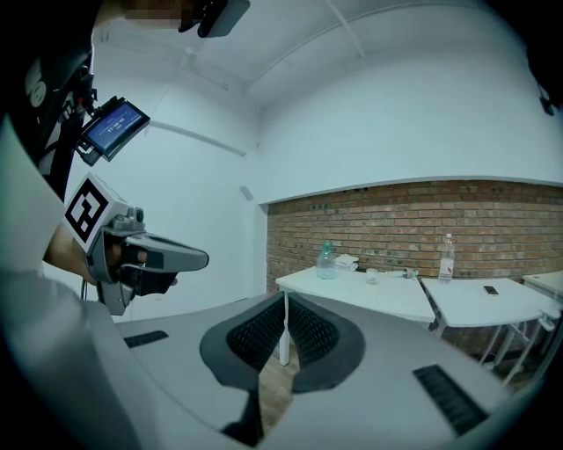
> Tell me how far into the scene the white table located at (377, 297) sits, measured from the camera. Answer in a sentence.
The distance between the lens and the white table located at (377, 297) is 14.7 in.
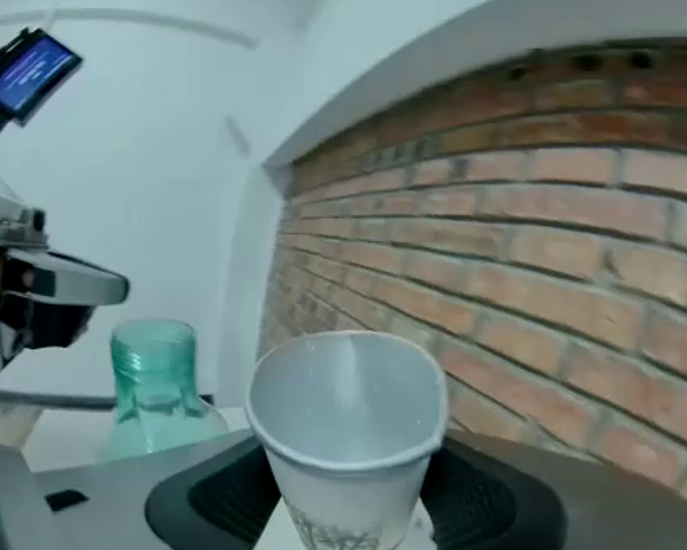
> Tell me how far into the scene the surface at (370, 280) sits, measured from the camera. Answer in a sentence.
The distance between the lens and the surface at (370, 280) is 19.0 in.
